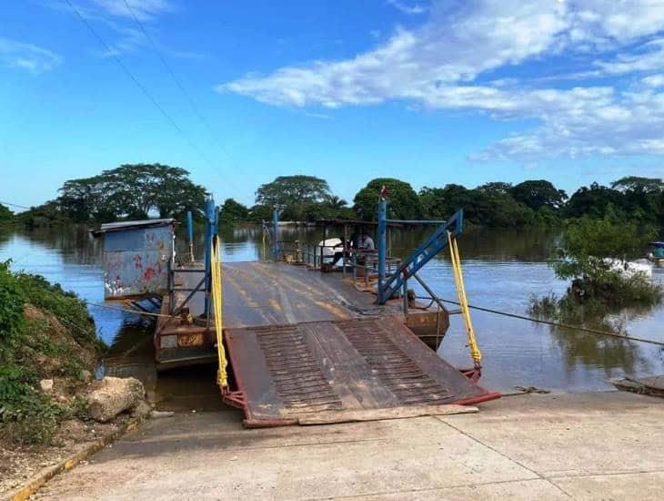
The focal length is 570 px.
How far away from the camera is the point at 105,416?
18.6ft

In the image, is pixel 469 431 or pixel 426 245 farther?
pixel 426 245

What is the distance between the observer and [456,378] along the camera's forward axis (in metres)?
6.57

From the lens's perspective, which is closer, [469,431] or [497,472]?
[497,472]

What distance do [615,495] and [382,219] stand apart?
21.9 feet

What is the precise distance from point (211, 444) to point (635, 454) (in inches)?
141

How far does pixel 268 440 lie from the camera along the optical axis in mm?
5145

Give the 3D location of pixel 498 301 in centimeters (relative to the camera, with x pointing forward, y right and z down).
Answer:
(1794, 526, 162)

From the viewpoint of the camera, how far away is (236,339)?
7402 millimetres

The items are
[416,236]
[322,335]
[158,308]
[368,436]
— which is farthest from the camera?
[416,236]

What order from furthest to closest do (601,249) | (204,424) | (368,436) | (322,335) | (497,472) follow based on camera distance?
(601,249) > (322,335) > (204,424) > (368,436) > (497,472)

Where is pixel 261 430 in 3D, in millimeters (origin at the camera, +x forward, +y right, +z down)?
(5473, -677, 1726)

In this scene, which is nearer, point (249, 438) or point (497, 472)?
point (497, 472)

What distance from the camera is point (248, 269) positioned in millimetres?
15781

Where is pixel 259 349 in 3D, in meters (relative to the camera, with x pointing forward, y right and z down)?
(7.18, -0.91, 1.24)

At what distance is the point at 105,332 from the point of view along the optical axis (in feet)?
43.8

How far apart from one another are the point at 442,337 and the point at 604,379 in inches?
113

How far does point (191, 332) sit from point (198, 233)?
64.7 metres

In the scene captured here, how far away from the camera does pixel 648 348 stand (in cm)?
1148

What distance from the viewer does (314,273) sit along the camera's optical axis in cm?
1432

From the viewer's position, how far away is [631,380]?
836cm

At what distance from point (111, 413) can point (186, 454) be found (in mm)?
1302

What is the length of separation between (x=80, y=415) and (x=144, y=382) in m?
3.28
